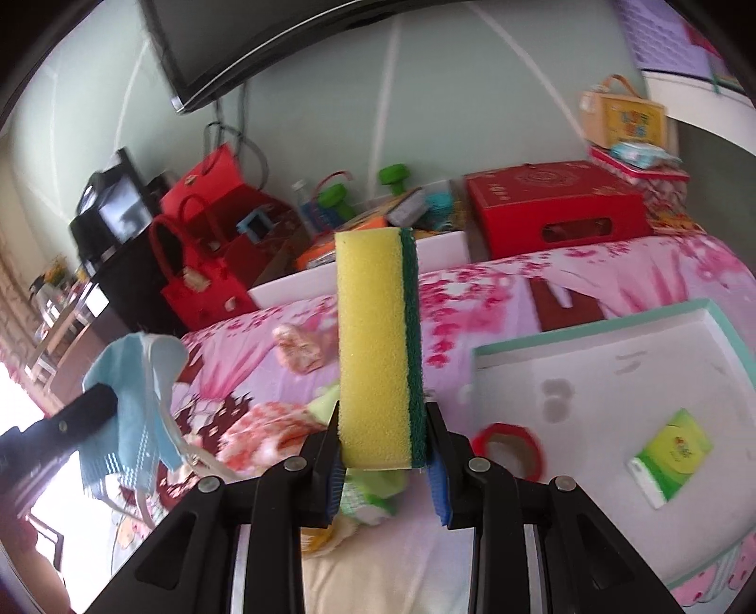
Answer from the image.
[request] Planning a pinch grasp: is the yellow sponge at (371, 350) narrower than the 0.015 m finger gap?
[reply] No.
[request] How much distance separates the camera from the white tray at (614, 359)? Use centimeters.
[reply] ~20.5 cm.
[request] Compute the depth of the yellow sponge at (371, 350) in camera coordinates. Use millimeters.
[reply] ~97 mm.
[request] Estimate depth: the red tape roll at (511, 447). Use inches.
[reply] ~7.5 in.
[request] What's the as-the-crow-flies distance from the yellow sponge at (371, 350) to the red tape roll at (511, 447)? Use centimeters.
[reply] ~15.8 cm.
